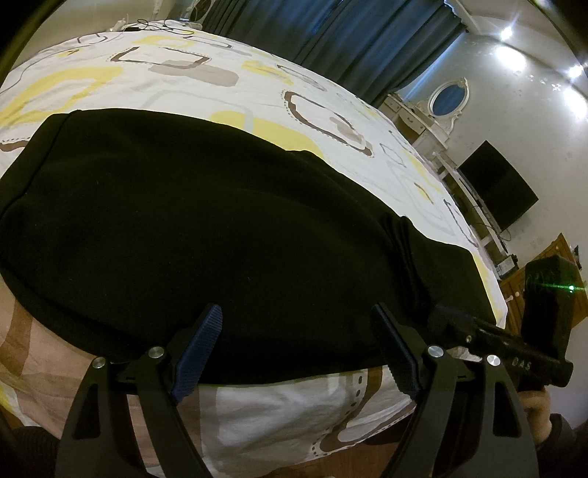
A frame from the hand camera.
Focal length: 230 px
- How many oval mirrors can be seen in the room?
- Just one
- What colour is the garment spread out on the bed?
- The garment on the bed is black.
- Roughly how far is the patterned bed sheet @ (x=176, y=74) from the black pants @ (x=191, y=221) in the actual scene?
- 37 centimeters
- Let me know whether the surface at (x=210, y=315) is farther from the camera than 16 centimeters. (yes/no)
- No
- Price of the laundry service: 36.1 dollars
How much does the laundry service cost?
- The laundry service costs 36.1 dollars.
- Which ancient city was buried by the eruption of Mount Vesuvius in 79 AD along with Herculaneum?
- Pompeii was buried by that eruption along with Herculaneum.
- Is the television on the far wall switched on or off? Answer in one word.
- Off
